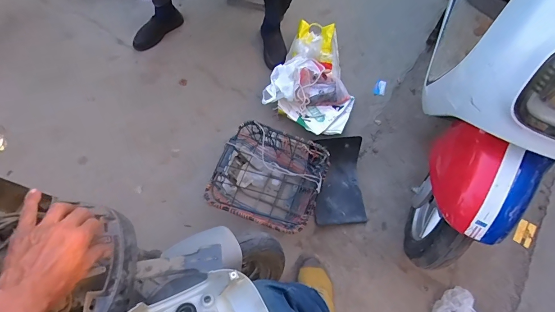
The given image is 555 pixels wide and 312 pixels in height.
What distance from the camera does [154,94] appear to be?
1222mm

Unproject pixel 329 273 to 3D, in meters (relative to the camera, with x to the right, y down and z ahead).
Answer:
(0.164, 0.372, 1.038)

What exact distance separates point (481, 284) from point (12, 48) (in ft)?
6.376

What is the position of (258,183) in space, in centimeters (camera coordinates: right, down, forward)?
(-6.4, 9.5, 113.1)

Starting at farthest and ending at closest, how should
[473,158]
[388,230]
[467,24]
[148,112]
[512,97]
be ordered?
[148,112]
[388,230]
[467,24]
[473,158]
[512,97]

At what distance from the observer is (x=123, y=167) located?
1.149 meters

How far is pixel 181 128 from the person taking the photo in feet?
3.864

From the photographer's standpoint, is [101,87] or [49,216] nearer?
[49,216]

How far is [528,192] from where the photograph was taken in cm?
68.1

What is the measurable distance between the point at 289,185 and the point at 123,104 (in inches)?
27.64

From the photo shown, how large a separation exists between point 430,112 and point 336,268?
0.549 m

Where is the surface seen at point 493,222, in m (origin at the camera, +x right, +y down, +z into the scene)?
(0.448, 0.137, 0.682)

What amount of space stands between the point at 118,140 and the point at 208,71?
0.424m

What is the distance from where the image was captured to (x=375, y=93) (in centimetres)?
127.5

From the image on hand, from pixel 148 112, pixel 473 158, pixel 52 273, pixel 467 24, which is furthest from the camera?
pixel 148 112

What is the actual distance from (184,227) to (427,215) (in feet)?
2.470

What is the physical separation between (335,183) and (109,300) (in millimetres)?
798

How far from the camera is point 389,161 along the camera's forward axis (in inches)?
47.00

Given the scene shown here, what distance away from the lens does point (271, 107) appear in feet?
3.909

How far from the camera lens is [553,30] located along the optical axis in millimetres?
520

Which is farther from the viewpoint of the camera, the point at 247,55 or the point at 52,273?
the point at 247,55

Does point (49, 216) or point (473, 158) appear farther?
point (473, 158)

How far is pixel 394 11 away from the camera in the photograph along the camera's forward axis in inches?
60.81
